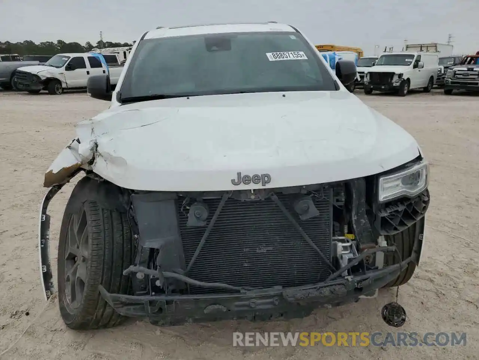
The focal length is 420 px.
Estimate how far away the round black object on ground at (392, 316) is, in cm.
267.2
